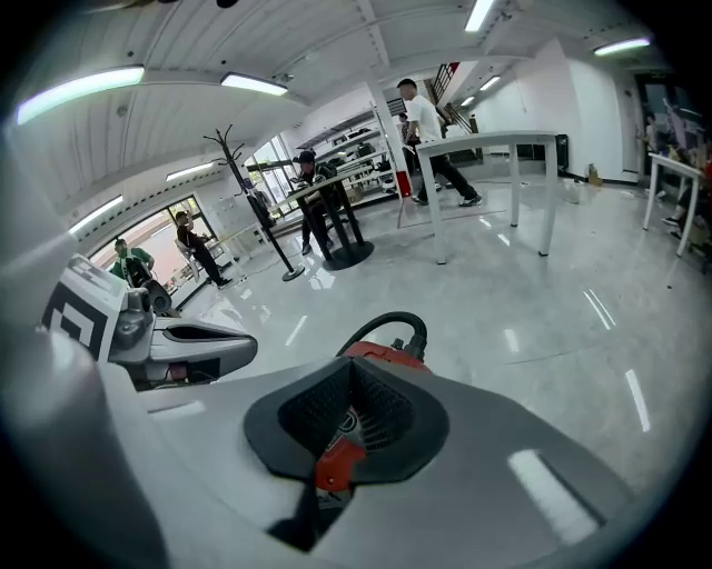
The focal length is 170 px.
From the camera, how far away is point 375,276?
1.18m

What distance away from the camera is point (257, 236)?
5.33m

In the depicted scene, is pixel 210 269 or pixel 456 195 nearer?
pixel 456 195

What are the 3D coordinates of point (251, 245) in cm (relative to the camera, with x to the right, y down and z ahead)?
(-330.2, -122.3, 493.4)

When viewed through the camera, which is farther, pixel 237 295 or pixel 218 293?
pixel 218 293

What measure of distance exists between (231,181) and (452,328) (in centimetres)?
658.0

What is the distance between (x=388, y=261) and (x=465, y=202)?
1.34m

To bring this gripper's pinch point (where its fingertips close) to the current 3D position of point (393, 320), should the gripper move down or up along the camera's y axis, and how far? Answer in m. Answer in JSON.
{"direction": "down", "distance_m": 0.080}

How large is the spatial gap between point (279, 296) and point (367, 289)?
87.6 cm

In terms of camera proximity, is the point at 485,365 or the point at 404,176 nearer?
the point at 485,365

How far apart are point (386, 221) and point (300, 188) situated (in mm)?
1123

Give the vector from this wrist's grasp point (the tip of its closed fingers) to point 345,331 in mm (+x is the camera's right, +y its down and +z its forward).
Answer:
(-36, 210, 768)

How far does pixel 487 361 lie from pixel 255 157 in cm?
737.8

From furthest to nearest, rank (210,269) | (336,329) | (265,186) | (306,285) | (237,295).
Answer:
(265,186) → (210,269) → (237,295) → (306,285) → (336,329)

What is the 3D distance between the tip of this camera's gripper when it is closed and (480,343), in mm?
693

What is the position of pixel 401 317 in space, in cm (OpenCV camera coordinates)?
(15.6, 11.4, 53.2)

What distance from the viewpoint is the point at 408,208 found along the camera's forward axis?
2.25 m

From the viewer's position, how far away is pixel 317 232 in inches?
61.37

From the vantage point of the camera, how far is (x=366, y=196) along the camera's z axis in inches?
134.94

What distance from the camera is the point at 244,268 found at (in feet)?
10.24

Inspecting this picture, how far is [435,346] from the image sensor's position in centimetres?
62.3

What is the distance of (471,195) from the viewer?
160.7cm

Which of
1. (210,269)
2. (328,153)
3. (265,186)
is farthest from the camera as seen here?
(265,186)

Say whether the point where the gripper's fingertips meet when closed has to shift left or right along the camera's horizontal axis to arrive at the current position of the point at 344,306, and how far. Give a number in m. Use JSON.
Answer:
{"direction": "left", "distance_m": 0.050}

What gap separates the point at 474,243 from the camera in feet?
3.42

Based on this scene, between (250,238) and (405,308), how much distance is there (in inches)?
226.87

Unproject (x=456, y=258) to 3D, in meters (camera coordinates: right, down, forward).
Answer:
(0.680, -0.159, 1.001)
